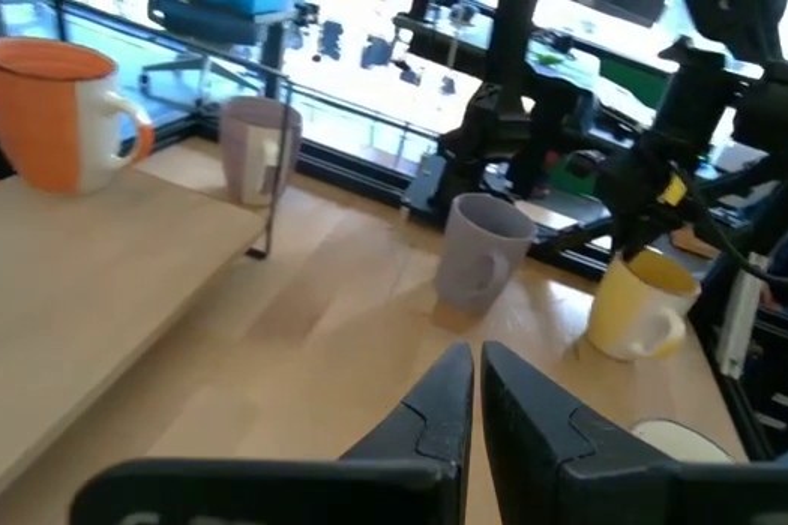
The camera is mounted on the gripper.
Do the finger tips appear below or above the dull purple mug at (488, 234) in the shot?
The finger tips appear below the dull purple mug at (488, 234) in the shot.
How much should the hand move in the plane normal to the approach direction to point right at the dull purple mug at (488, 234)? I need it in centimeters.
The alignment correction needed for the dull purple mug at (488, 234) in the gripper's own frame is 4.5 centimeters to the right and 6.3 centimeters down.
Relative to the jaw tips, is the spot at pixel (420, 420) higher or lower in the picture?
The spot at pixel (420, 420) is lower in the picture.
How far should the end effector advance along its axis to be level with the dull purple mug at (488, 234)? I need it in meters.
About 0.339 meters along the axis.
